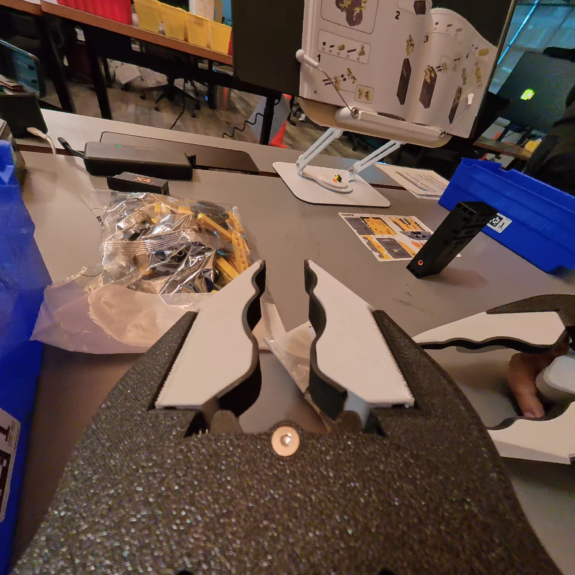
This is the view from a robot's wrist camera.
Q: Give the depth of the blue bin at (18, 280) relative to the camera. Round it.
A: Roughly 13 cm.
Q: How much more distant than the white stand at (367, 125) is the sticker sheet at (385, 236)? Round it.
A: Roughly 7 cm.
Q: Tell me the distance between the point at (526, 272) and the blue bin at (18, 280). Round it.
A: Roughly 67 cm.
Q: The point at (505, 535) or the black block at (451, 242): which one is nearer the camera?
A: The point at (505, 535).
